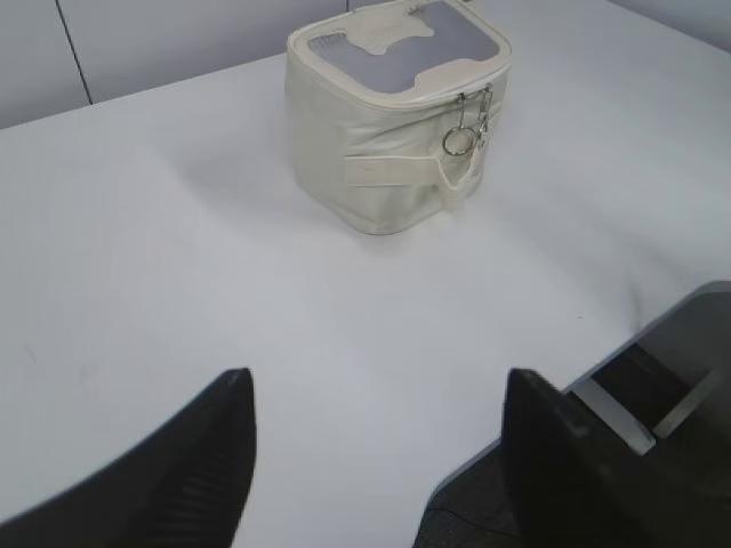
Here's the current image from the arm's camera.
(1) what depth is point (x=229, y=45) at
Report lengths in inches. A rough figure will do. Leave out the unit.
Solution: 30
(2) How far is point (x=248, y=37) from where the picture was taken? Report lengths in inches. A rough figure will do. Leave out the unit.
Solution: 30
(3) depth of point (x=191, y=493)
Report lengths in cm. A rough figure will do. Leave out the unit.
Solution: 8
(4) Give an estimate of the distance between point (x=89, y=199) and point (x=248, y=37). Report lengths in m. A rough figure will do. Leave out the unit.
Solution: 0.36
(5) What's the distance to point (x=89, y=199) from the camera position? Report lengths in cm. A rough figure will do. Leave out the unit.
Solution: 54
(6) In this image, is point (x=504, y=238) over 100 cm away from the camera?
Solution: no
